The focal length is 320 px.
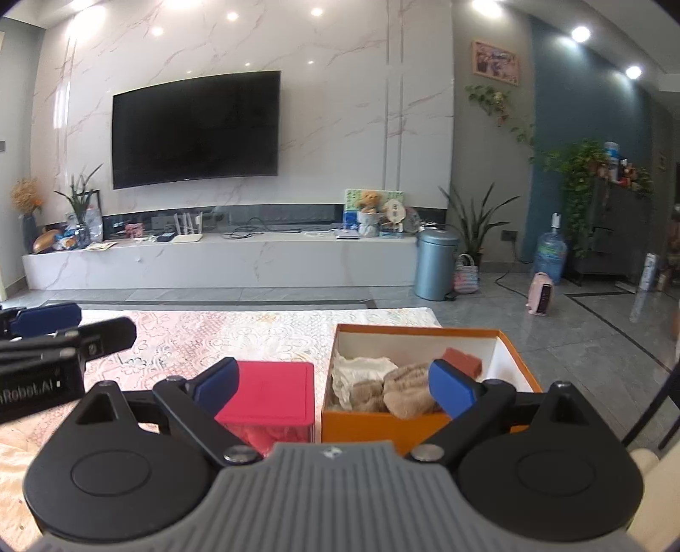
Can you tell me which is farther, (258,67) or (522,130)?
(522,130)

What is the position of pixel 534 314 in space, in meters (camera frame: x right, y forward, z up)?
(1.232, 1.716, -0.156)

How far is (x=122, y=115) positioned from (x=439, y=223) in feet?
7.76

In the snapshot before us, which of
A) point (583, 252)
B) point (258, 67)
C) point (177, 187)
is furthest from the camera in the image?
point (583, 252)

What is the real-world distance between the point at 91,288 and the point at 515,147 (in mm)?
3327

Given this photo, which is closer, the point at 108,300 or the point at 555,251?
the point at 108,300

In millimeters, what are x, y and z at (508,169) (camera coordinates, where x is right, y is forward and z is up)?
(1308, 2060, 919)

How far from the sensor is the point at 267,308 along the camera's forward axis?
5.715 ft

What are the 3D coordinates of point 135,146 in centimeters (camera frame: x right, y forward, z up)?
(-132.9, 163.0, 93.9)

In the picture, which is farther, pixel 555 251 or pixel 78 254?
pixel 555 251

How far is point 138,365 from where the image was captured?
0.55 metres

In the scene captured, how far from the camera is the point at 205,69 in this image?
5.181 feet

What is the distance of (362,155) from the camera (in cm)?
194.4

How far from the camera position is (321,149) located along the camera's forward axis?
1902 mm

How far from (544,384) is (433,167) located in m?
1.56

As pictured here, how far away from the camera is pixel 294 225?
2.09 m

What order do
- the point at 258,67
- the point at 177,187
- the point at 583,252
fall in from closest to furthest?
the point at 258,67, the point at 177,187, the point at 583,252

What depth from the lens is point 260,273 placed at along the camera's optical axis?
1.92 metres

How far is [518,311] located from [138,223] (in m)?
2.63

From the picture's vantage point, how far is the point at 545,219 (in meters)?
2.22

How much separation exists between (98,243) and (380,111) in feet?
7.11

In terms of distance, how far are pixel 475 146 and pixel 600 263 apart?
1.58 meters

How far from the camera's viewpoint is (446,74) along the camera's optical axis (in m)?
1.75
